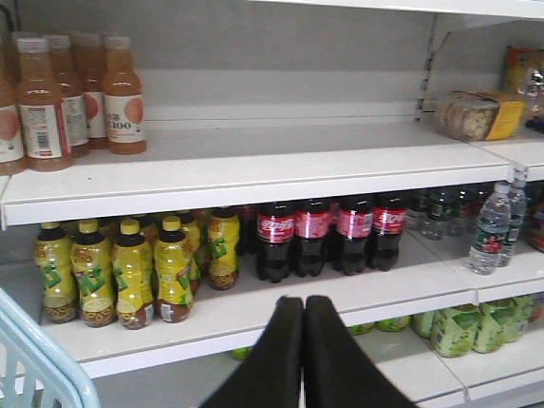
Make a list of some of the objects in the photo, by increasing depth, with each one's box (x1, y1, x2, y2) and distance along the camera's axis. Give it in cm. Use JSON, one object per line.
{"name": "yellow mustard bottle", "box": [71, 219, 116, 327], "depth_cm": 79.3}
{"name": "yellow mustard bottle", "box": [112, 219, 154, 329], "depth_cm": 80.0}
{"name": "yellow mustard bottle", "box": [33, 222, 78, 323], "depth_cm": 80.1}
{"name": "cola bottle", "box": [256, 202, 294, 283], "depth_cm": 95.6}
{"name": "cola bottle", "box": [290, 198, 331, 277], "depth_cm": 98.0}
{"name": "cola bottle", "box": [333, 195, 373, 276], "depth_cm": 101.0}
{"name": "cola bottle", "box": [366, 191, 405, 271], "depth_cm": 103.1}
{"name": "clear water bottle", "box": [497, 176, 527, 267], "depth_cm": 106.7}
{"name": "clear water bottle", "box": [467, 181, 510, 275], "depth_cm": 107.0}
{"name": "green snack bag", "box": [431, 304, 480, 358], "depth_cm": 118.1}
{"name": "green snack bag", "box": [473, 299, 513, 353], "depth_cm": 119.3}
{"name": "green snack bag", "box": [504, 295, 534, 342], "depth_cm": 122.5}
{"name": "clear water bottle", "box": [421, 186, 456, 240], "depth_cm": 124.1}
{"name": "green snack bag", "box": [412, 311, 435, 339], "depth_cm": 125.6}
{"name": "green snack bag", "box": [375, 316, 410, 332], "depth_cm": 125.8}
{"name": "clear water bottle", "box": [447, 185, 477, 237], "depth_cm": 126.1}
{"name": "clear water bottle", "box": [405, 188, 429, 230], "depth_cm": 127.6}

